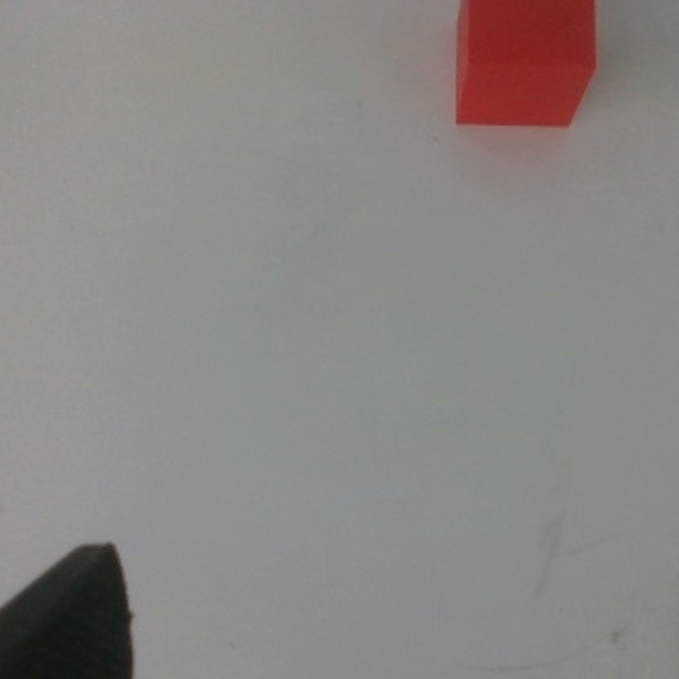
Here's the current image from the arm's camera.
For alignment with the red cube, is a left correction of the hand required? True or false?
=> false
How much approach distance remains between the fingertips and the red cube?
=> 27.2 cm
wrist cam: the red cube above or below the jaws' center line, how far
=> up 5.7 cm
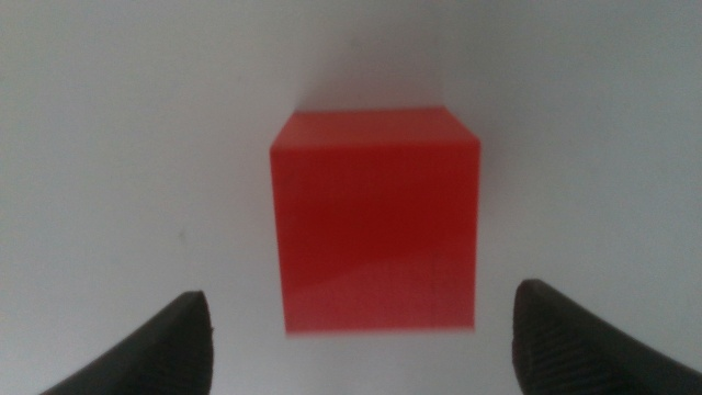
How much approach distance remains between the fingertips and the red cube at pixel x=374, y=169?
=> 1.0 cm
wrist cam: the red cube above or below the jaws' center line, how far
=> up 3.4 cm
